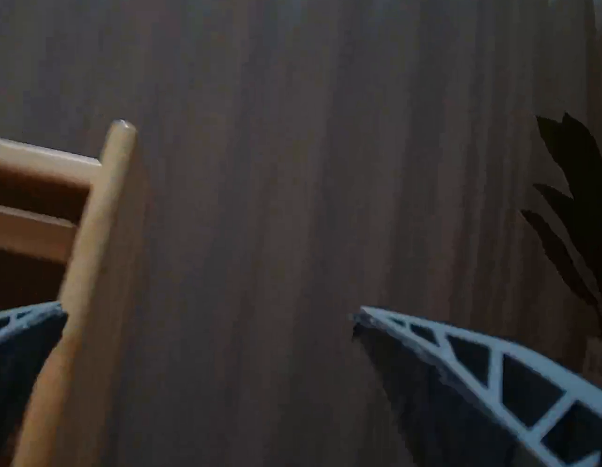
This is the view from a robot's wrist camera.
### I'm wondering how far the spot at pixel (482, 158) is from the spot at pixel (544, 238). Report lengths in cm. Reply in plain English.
Straight line: 27.9 centimeters.

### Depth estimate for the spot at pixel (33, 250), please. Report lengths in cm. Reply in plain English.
Approximately 20.5 centimeters.

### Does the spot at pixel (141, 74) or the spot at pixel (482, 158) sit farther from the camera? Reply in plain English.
That's the spot at pixel (482, 158).

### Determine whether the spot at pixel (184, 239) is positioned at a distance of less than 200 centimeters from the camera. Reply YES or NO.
YES

